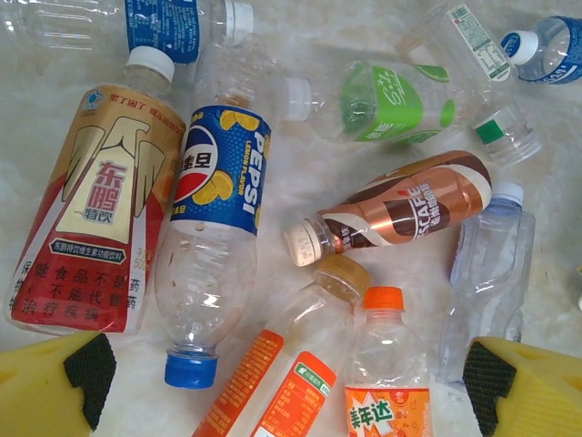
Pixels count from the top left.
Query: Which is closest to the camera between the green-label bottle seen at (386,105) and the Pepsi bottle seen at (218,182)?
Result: The Pepsi bottle
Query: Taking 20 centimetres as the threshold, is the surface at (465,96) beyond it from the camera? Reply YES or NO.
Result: YES
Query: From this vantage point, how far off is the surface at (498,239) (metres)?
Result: 0.300 metres
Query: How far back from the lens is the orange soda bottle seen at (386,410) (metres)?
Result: 0.229 metres
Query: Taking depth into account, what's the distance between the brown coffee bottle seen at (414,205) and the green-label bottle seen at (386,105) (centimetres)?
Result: 7.9 centimetres
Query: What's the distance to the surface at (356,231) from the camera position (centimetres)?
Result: 26.2 centimetres
